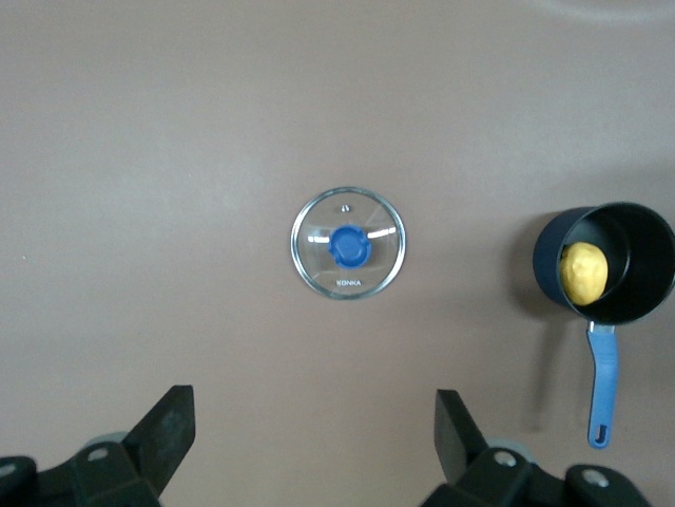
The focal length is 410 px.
Side to side, the width of the lid near (348, 237) is about 172 millimetres.
